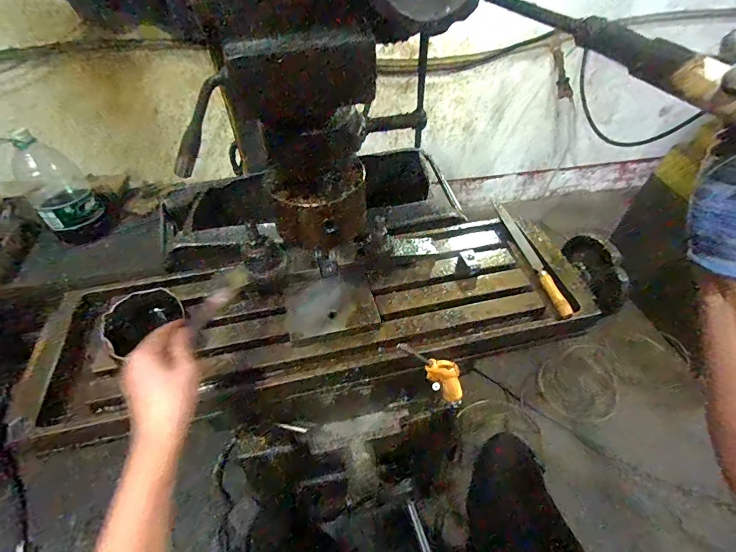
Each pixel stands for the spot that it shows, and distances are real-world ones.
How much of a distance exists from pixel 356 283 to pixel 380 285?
0.04m

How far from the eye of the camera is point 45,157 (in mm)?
1188

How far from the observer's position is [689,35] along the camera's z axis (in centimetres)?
172.2

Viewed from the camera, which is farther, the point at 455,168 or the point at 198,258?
the point at 455,168

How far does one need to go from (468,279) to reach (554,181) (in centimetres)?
191.5

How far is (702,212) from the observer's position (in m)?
0.25

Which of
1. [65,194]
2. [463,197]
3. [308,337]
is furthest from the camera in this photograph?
[463,197]

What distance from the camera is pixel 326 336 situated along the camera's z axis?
536 mm

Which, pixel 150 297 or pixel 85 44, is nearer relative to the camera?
pixel 150 297

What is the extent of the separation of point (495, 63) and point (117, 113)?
5.103 feet

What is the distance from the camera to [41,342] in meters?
0.55

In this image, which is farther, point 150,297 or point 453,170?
point 453,170

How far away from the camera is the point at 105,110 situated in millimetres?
1455

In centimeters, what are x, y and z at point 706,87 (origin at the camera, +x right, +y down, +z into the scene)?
(20.9, -11.6, 23.1)

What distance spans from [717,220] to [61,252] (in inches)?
70.83

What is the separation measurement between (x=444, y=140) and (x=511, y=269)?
1.33 metres

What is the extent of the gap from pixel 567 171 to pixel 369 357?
6.980ft

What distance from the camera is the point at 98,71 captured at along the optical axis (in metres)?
1.37

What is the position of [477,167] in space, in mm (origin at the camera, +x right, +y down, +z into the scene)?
(570, -559, 1941)

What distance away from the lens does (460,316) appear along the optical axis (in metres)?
0.56

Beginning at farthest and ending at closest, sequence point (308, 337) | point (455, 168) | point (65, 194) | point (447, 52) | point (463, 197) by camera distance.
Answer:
point (463, 197) → point (455, 168) → point (447, 52) → point (65, 194) → point (308, 337)

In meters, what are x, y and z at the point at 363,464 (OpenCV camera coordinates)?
(-0.007, 0.306, 0.611)

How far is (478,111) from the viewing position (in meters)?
1.74
